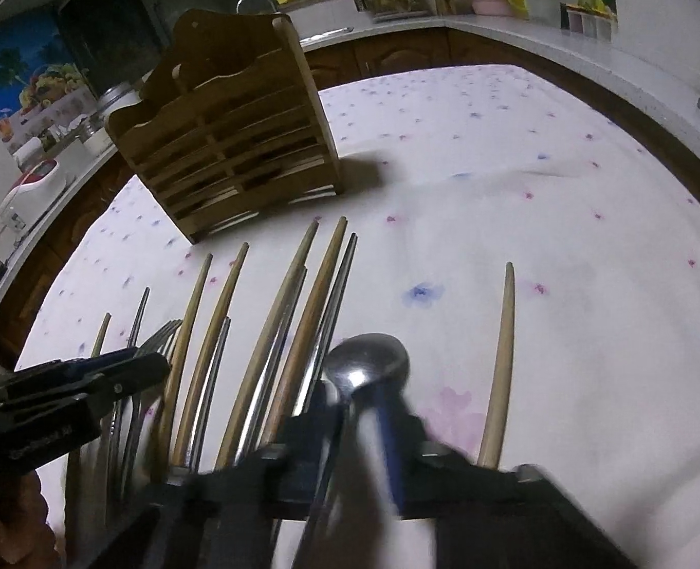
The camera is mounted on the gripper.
Which of these two is further from the camera: the spoon at x=369, y=362, point x=375, y=230?
Answer:
point x=375, y=230
Which of these two is further from the camera: point x=439, y=45, point x=343, y=144?
Answer:
point x=439, y=45
Which of these two is further from the camera: point x=525, y=168, point x=474, y=290?
Answer:
point x=525, y=168
Which of these two is further from the camera: point x=97, y=320, point x=585, y=224?
Answer:
point x=97, y=320
Based on this photo, what's the distance between point x=474, y=290 and the spoon at x=369, y=362? (Unit: centimeters) Leave out the unit.
Answer:
6.2
